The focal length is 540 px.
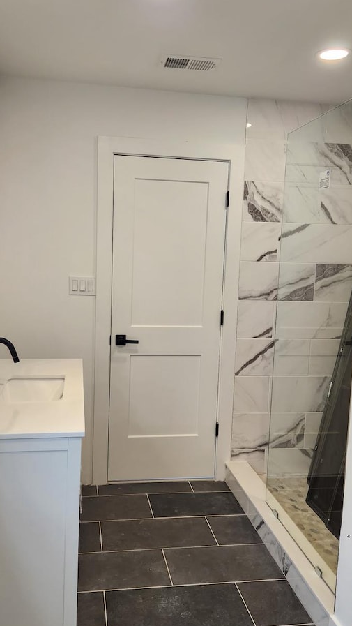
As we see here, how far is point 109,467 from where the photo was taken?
3338mm

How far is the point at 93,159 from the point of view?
3123 mm

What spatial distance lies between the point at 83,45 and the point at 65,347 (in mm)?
1616

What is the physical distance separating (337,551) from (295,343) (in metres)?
1.08

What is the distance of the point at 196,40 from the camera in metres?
2.41

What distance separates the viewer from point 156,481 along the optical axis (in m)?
3.42

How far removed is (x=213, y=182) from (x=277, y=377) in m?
1.21

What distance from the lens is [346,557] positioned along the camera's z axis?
1.95 metres

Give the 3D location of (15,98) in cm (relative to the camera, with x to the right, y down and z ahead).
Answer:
(-89, -119, 300)

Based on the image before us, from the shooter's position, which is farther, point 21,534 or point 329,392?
point 329,392

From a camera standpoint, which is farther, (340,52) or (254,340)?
(254,340)

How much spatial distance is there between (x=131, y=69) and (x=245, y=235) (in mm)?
1152

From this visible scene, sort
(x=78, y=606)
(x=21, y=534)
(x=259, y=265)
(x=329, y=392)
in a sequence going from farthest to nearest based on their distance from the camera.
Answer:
(x=259, y=265) → (x=329, y=392) → (x=78, y=606) → (x=21, y=534)

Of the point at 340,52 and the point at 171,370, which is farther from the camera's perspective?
the point at 171,370

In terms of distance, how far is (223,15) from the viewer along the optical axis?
7.05 feet

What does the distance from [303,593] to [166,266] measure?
1.86 metres

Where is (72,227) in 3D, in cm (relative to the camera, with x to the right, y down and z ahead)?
(-60, -49, 313)

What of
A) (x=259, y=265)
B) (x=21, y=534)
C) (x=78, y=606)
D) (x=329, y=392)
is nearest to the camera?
(x=21, y=534)

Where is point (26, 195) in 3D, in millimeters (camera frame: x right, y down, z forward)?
(-851, -669, 3064)

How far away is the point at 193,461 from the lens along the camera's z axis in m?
3.46

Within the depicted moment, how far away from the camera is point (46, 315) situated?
10.4ft

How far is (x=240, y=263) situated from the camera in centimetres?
335

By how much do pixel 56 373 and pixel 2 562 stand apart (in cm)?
103
